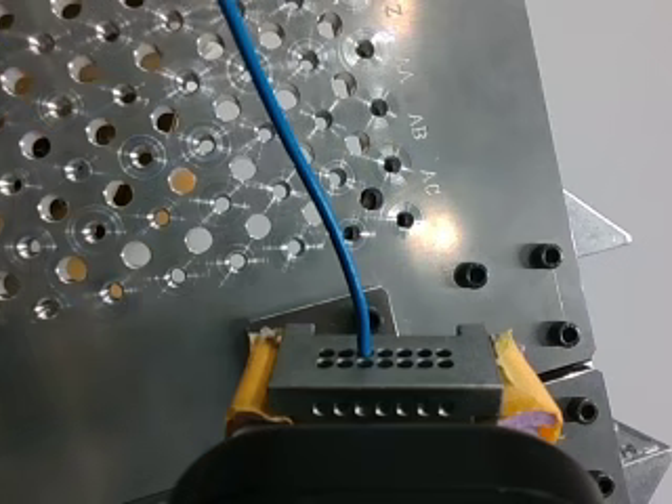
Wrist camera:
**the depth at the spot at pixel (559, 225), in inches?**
9.1 inches

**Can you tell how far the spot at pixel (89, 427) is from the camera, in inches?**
8.2 inches

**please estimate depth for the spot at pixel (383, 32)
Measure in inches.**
8.7 inches

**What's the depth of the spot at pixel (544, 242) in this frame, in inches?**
9.1 inches

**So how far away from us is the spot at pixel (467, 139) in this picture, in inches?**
8.9 inches

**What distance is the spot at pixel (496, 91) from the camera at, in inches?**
8.9 inches

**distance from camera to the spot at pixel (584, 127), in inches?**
10.0 inches

